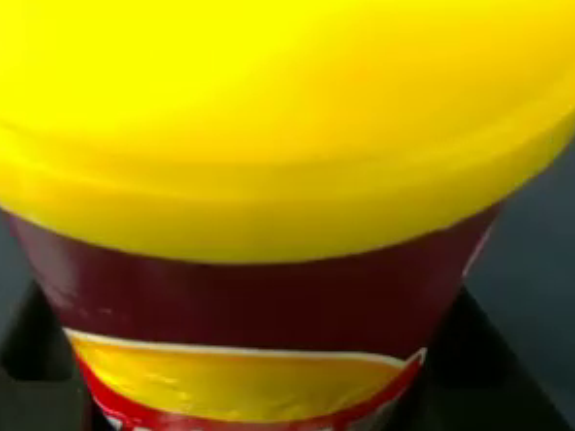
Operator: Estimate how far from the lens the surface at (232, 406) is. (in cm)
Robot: Its depth is about 6.8 centimeters.
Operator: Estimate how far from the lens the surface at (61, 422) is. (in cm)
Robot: Its depth is about 7.4 centimeters.
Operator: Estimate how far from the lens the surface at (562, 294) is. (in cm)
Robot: Its depth is about 29.4 centimeters.
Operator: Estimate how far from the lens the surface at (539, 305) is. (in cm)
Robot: Its depth is about 28.8 centimeters.
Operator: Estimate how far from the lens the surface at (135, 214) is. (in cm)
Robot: Its depth is about 4.3 centimeters.
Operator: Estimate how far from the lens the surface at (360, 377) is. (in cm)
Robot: Its depth is about 6.9 centimeters.
